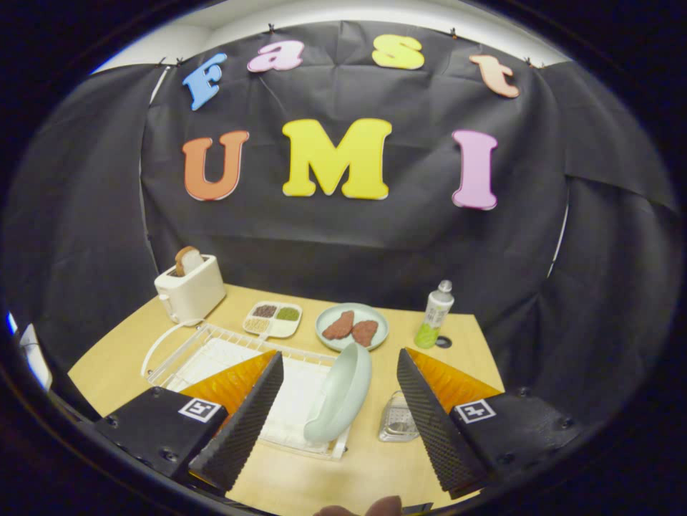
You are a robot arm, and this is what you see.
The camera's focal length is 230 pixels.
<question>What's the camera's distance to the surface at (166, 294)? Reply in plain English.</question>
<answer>It's 486 mm away.</answer>
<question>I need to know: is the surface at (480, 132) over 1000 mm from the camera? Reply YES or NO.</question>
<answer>NO</answer>
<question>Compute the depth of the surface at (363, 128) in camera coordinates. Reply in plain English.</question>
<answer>About 620 mm from the camera.</answer>
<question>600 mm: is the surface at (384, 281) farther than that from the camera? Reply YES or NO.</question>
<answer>YES</answer>
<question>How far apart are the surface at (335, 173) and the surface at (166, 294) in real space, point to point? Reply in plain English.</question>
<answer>Straight line: 660 mm.</answer>
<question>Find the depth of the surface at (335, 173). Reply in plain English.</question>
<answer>About 696 mm.</answer>
